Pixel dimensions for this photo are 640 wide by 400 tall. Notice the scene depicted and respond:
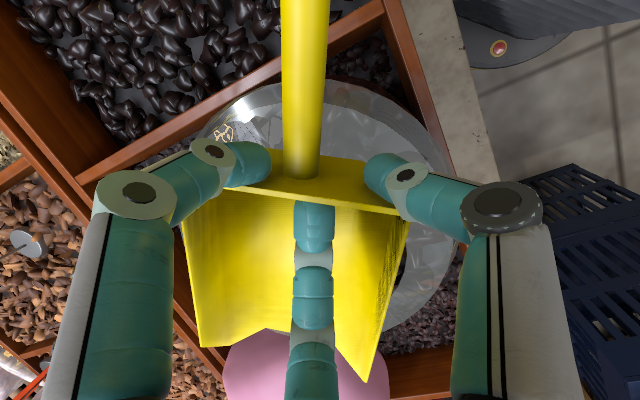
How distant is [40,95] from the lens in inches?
14.73

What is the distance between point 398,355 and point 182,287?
412mm

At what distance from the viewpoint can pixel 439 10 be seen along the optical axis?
0.475 meters

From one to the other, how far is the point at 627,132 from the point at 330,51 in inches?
57.87

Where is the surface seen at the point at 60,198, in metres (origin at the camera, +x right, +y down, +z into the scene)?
(-0.374, -0.002, 0.406)

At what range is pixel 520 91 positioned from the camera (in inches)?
44.35

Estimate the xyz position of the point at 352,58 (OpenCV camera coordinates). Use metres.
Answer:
(0.039, -0.170, 0.339)

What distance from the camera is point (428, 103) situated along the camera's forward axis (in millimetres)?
273

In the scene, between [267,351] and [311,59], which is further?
[267,351]

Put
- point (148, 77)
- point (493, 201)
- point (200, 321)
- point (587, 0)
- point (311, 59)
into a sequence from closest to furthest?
point (493, 201) < point (311, 59) < point (200, 321) < point (148, 77) < point (587, 0)

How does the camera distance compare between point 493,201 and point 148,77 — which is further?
point 148,77

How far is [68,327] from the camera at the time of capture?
0.047 metres

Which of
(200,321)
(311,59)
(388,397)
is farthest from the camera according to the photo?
(388,397)

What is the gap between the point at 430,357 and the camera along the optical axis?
0.504 metres

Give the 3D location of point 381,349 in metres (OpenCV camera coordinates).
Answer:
(0.118, 0.286, 0.539)

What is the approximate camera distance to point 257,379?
383mm

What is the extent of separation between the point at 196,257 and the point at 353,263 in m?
0.094

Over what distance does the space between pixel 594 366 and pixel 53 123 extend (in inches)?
47.01

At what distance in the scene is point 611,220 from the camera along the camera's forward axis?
2.866 ft

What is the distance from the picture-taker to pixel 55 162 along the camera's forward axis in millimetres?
368

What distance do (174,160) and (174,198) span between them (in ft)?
0.057

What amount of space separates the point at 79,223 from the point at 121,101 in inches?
7.39

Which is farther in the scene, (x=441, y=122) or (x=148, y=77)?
(x=441, y=122)
